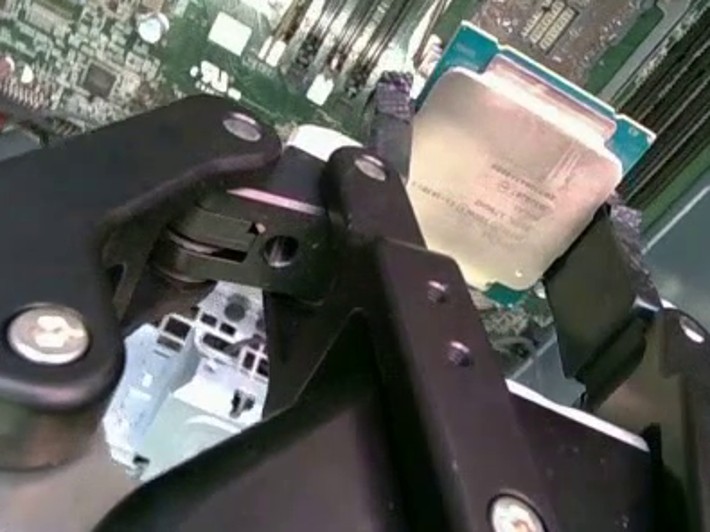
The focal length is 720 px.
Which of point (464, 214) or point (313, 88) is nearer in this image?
point (464, 214)

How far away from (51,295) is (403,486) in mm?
37

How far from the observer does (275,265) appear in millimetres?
107

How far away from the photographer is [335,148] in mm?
114

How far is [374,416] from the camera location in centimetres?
7.5

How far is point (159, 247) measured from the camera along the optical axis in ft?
0.333

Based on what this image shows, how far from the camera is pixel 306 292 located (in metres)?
0.111

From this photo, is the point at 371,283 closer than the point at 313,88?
Yes

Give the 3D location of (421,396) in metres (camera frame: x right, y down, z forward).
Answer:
(0.007, 0.013, 0.071)

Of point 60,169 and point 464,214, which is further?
point 464,214

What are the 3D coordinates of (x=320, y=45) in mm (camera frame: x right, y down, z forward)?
(-12, -80, 258)

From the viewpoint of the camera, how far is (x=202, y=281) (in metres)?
0.105

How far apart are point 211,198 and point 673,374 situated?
7.1 centimetres

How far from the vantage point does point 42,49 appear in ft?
0.924

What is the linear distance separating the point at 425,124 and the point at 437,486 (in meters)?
0.087

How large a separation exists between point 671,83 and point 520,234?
0.145 m

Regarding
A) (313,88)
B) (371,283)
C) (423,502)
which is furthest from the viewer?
(313,88)

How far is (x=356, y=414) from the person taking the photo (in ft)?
0.245

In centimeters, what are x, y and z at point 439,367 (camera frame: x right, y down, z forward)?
(0.9, 1.1, 7.5)

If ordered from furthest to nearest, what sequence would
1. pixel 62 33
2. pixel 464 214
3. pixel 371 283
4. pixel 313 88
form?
pixel 62 33 → pixel 313 88 → pixel 464 214 → pixel 371 283

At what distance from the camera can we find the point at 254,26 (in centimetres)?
26.4

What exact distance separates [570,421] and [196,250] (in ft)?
0.181
